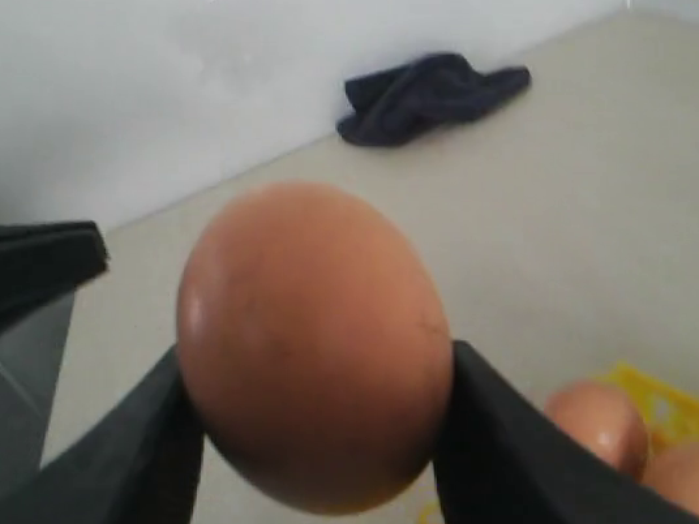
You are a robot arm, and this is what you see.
| foreground pick, the white wall at pixel (170, 37) vs the spot at pixel (1, 317) | spot at pixel (1, 317) |
| further back: the spot at pixel (644, 55) or the spot at pixel (73, 386) | spot at pixel (644, 55) |
| Distance (the dark cloth at pixel (429, 93), the white wall at pixel (170, 37)) (cm) | 28 |
| the dark cloth at pixel (429, 93) z distance from camera (cm) | 67 |
| depth reading for the spot at pixel (148, 266) (cm) | 66 |
| the spot at pixel (43, 64) distance from viewpoint (cm) | 62 |
| depth of the spot at pixel (125, 52) (cm) | 64 |
